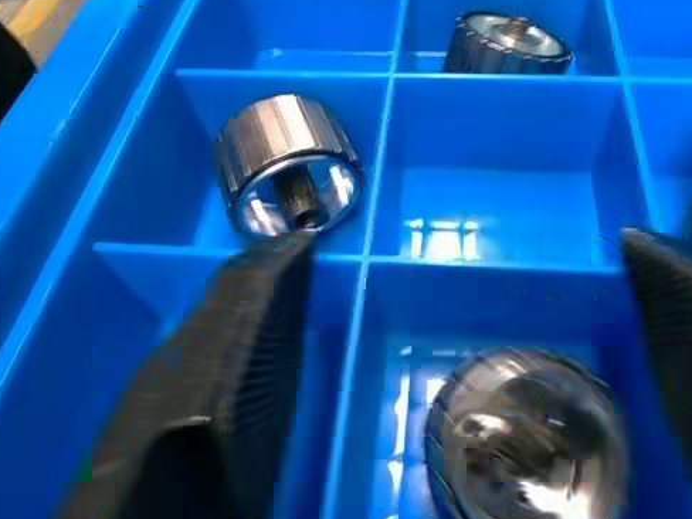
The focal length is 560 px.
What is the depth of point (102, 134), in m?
0.117
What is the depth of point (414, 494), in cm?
11.3
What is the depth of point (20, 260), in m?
0.096
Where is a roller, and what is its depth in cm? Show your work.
Location: (523, 434)
Endpoints: (424, 437), (626, 437)
Apparent size = 626 - 424 = 202 px
Actual size: about 3.5 cm
Depth = focal length * actual size / apparent size = 560 * 3.5 / 202 = 9.7 cm
